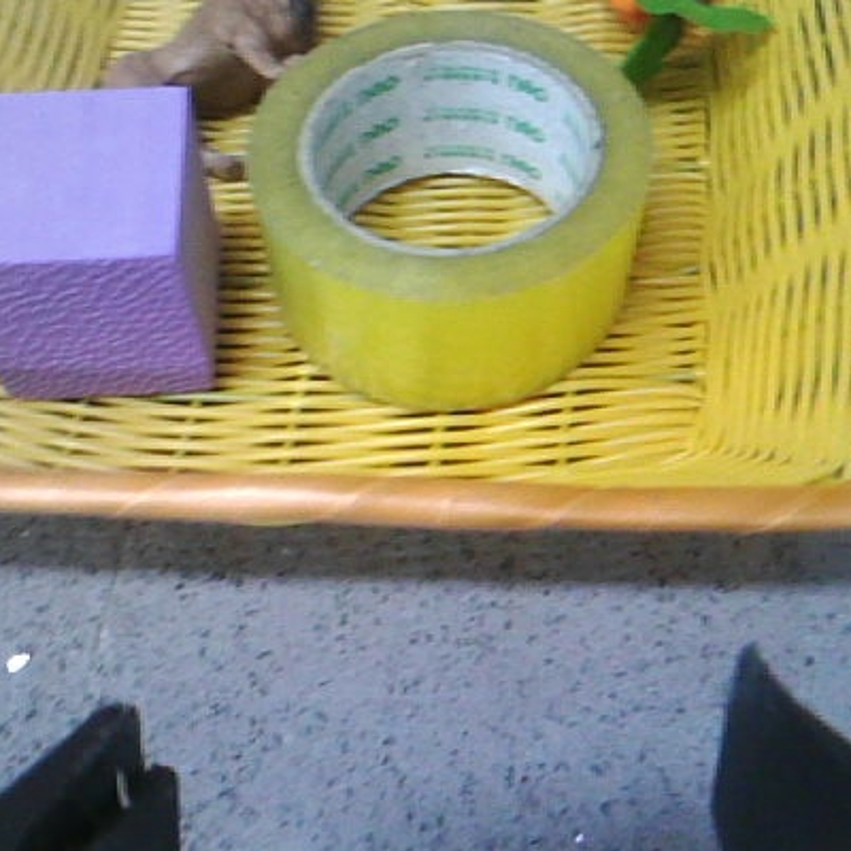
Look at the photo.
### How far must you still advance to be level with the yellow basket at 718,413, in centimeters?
18.3

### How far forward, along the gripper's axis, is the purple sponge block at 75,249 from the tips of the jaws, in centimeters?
16.4

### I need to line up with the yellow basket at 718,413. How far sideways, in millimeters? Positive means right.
+79

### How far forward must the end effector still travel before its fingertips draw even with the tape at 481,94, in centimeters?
24.2

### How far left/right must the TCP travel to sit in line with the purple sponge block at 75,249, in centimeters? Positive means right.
-8.8

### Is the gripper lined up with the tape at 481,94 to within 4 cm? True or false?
false

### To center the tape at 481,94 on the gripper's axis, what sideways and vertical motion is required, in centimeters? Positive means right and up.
[+1.5, +7.0]

